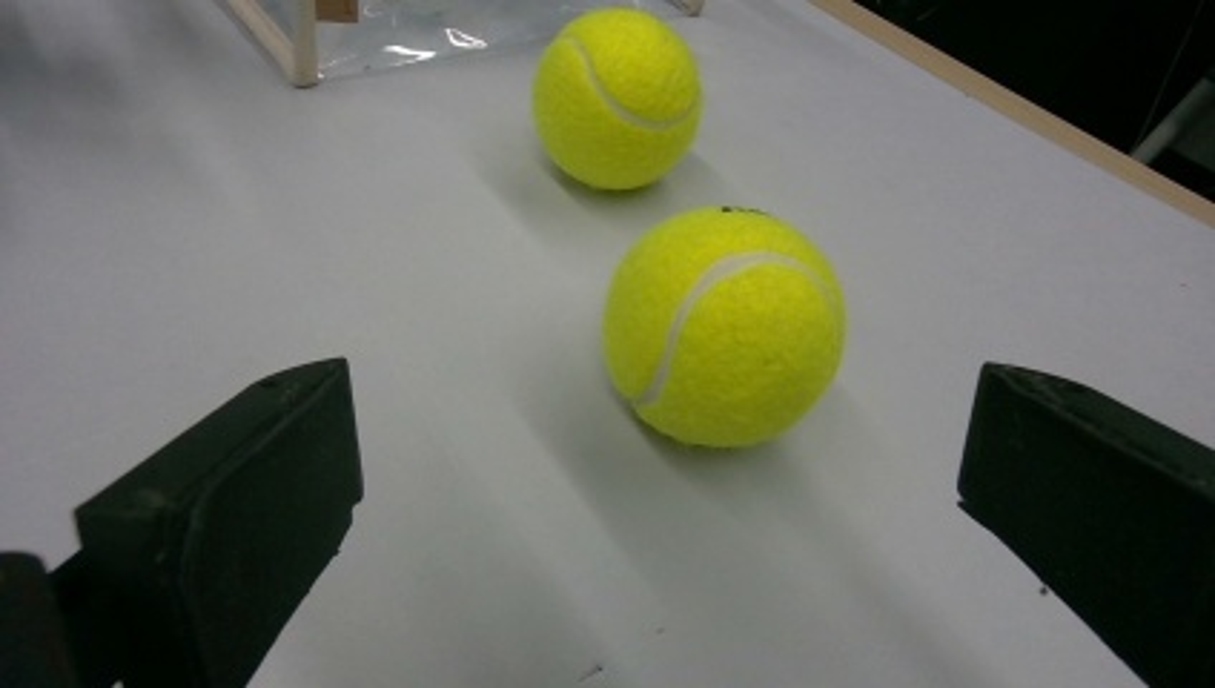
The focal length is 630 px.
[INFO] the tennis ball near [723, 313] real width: 6 cm
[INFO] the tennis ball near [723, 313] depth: 14 cm
